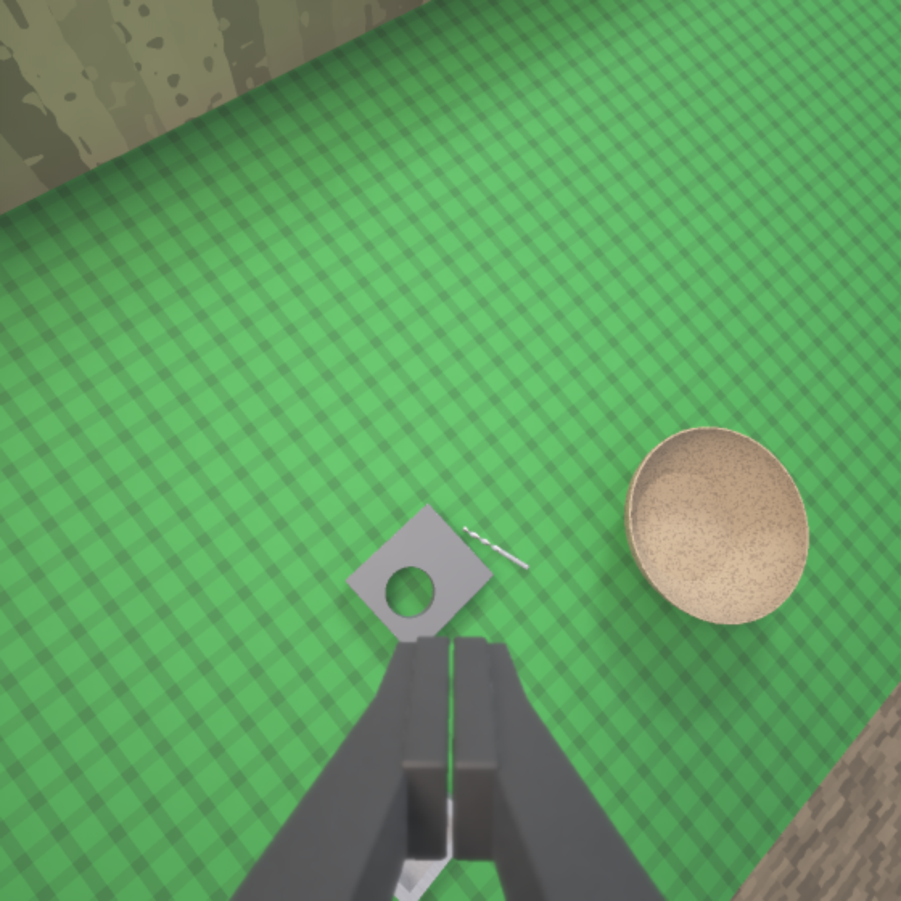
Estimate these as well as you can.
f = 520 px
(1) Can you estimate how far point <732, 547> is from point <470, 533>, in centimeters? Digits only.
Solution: 23.6
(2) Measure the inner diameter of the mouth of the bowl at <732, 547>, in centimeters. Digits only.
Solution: 15.3
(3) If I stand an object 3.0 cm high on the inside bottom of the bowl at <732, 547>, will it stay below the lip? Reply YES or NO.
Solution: YES
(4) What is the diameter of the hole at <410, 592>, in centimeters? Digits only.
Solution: 3.9
